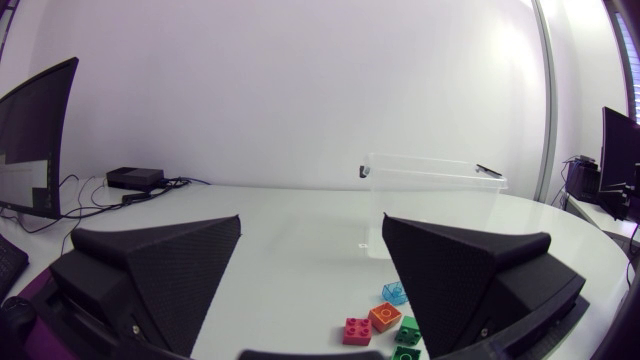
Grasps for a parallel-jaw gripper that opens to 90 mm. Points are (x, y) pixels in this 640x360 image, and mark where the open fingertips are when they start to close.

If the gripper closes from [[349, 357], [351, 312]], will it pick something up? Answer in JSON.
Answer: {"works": true}

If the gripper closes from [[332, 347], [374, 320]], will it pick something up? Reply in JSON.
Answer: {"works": false, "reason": "blocked"}

